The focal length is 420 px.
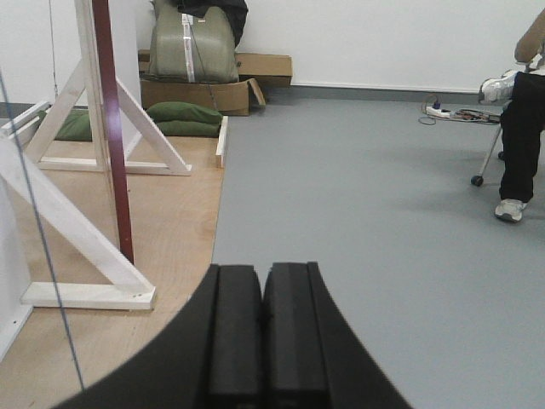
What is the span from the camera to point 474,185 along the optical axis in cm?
230.6

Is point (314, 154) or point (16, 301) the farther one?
point (314, 154)

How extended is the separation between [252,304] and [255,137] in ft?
8.815

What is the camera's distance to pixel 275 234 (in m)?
1.785

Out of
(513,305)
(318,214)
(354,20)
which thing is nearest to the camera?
(513,305)

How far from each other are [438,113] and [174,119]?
208.4 cm

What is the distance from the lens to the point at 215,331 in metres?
0.101

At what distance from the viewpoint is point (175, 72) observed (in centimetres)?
292.6

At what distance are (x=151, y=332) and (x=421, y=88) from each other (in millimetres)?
3185

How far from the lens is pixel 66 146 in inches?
95.66

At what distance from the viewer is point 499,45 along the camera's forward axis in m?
3.469

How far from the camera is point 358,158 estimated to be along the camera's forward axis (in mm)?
2553

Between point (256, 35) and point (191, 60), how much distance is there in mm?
749

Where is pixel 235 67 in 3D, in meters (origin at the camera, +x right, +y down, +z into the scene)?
(-0.198, -0.860, 3.047)

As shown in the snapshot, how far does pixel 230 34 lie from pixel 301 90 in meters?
0.839

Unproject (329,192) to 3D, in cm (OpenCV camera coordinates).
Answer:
(34.2, 2.5, 215.6)

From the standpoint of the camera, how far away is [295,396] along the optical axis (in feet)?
0.271

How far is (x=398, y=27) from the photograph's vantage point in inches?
133.60

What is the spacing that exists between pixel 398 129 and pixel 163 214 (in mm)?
1912

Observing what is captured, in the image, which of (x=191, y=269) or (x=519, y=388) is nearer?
(x=519, y=388)

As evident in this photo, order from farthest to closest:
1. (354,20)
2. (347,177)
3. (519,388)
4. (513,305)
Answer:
(354,20)
(347,177)
(513,305)
(519,388)

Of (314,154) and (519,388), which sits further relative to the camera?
(314,154)

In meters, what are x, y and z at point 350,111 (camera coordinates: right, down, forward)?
(0.699, -0.608, 3.386)
